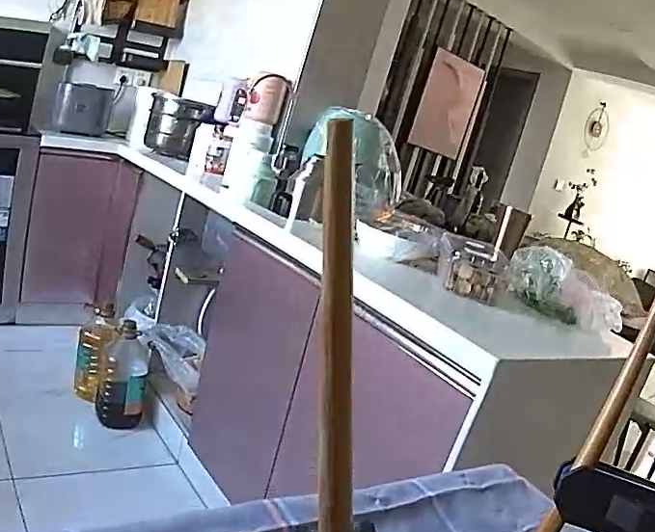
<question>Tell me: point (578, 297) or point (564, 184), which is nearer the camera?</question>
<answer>point (578, 297)</answer>
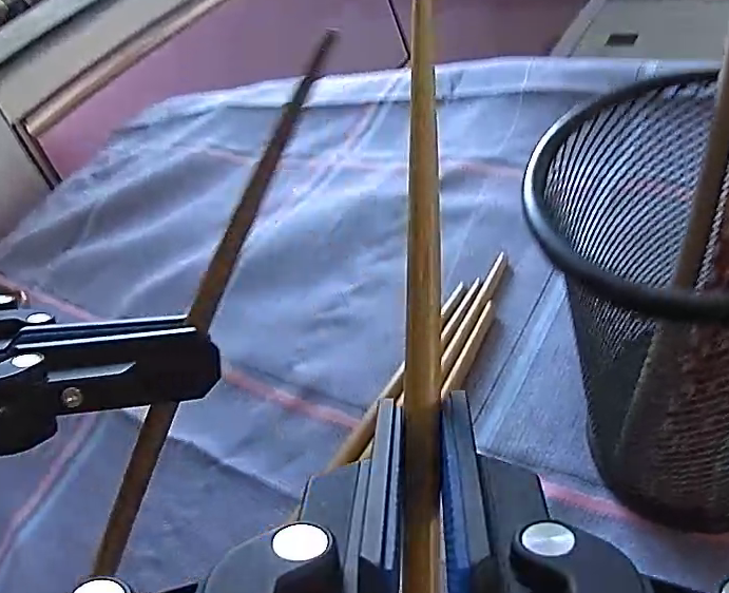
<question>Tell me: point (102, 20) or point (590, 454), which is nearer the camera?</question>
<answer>point (590, 454)</answer>
